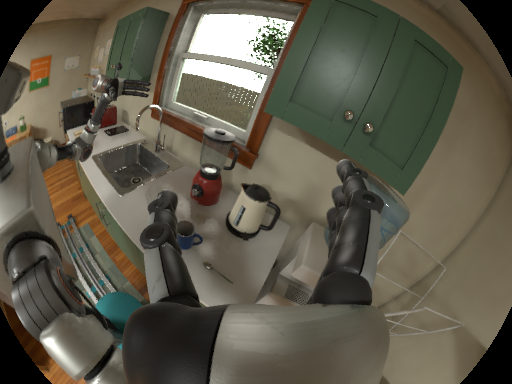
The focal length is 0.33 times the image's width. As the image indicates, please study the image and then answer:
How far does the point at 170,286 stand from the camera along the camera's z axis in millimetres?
57

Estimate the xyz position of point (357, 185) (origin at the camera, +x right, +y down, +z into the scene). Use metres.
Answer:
(0.056, -0.004, 0.082)

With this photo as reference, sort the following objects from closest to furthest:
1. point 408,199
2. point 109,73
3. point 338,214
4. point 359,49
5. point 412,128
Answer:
point 338,214 → point 359,49 → point 412,128 → point 408,199 → point 109,73

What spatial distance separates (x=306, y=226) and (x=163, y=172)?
91.2 centimetres

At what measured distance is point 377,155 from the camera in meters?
0.446

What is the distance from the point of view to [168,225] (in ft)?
0.297

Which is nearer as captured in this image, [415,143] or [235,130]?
[415,143]

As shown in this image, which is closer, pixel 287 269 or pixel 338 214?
pixel 338 214

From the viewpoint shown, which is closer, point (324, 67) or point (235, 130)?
point (324, 67)

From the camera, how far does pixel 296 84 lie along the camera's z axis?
0.463 meters

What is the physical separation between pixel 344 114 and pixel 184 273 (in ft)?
1.756

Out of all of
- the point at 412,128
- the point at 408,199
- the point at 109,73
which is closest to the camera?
the point at 412,128

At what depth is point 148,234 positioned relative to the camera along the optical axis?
8.2 cm

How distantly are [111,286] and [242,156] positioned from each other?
58.43 inches

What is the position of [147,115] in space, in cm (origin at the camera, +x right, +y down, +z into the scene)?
(-90.0, -63.4, 110.0)

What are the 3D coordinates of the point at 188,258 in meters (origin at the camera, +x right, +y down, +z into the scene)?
(-0.263, 0.259, 0.587)

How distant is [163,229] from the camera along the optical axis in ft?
0.284

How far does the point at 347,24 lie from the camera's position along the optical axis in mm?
293

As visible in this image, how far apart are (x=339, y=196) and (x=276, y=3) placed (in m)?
1.024

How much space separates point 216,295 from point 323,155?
2.422 ft

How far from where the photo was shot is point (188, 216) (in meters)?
0.750

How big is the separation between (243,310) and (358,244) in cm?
4.1

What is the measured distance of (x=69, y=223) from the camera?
1.004 metres
